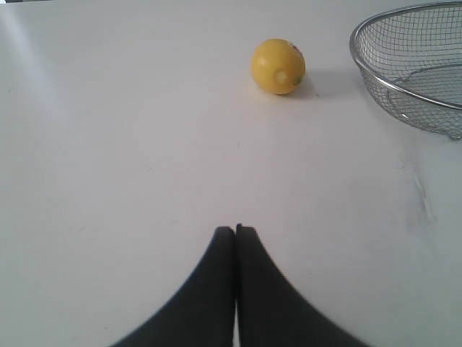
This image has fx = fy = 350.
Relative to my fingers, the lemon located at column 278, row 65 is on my right.
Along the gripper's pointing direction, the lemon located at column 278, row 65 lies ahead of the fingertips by 0.27 meters.
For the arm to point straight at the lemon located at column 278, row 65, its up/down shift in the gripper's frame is 0.03 meters up.
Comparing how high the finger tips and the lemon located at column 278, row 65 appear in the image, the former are lower.
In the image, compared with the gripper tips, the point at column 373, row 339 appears lower.
